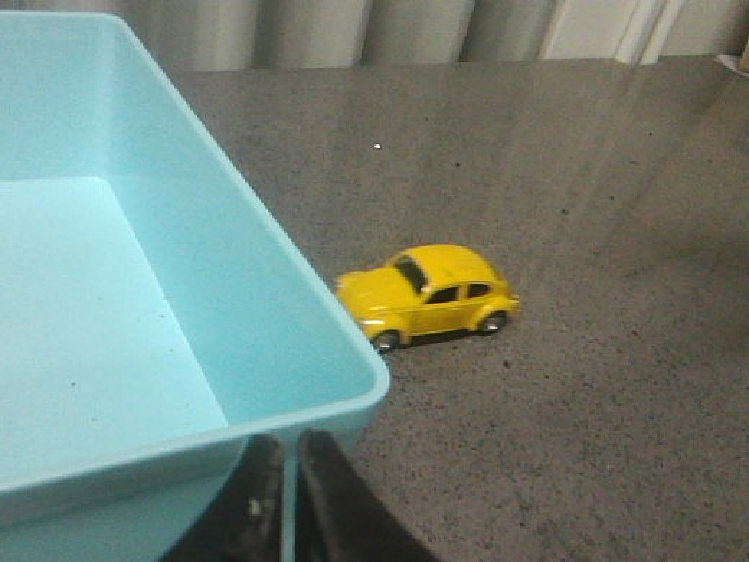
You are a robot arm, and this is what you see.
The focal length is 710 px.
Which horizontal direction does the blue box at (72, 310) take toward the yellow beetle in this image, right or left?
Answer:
right
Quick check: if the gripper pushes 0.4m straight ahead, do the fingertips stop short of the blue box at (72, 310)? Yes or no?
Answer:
No
